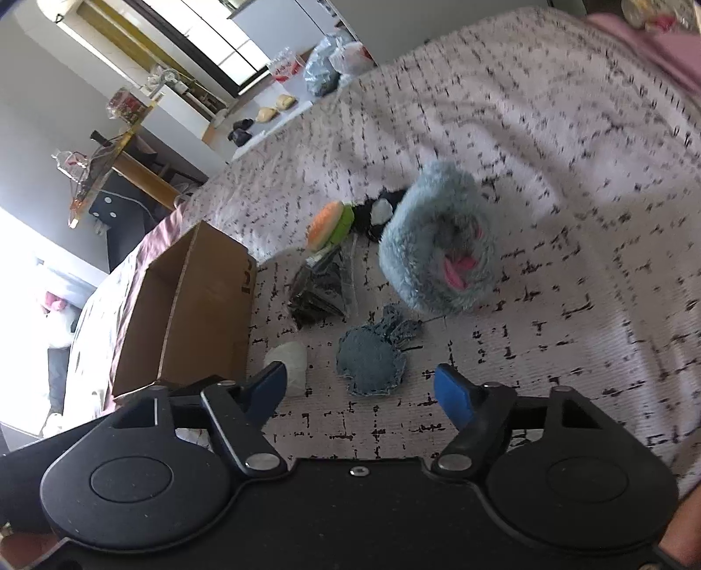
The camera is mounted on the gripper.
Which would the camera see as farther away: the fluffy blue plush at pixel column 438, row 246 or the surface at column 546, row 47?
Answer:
surface at column 546, row 47
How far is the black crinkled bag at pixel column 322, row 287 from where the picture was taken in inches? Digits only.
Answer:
10.8
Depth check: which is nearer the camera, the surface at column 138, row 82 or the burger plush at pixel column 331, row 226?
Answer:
burger plush at pixel column 331, row 226
